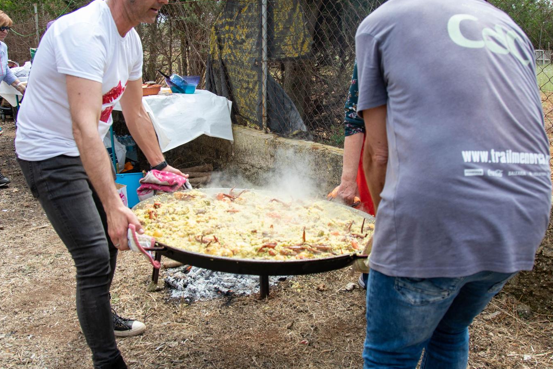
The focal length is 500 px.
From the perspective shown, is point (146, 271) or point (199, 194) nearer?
point (199, 194)

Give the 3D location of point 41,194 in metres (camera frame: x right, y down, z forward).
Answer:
(-1.18, 0.05, 2.50)

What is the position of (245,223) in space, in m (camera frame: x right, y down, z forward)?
(-0.20, 0.25, 3.22)

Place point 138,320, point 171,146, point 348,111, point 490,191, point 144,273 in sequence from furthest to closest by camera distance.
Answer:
point 171,146
point 144,273
point 138,320
point 348,111
point 490,191

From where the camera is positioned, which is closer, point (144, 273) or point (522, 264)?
point (522, 264)

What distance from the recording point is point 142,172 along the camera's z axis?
5923mm

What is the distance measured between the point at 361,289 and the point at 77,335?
2.21 meters

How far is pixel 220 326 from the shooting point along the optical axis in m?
3.63

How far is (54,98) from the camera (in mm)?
2474

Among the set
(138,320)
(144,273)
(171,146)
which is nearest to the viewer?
(138,320)

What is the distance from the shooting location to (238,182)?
6.48m

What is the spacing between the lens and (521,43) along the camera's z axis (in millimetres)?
1906

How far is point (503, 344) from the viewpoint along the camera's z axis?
338cm

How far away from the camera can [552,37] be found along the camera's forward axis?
3958 mm

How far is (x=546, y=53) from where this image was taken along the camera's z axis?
401 cm

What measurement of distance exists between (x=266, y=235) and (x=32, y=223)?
3784mm

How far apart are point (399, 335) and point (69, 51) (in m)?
1.87

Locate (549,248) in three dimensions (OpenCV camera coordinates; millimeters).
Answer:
(1908, 448, 3546)

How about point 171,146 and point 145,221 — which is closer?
point 145,221

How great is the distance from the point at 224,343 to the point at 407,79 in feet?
7.79

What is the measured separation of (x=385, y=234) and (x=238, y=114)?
207 inches

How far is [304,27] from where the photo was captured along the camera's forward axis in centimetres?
554

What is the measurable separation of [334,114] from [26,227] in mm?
3703
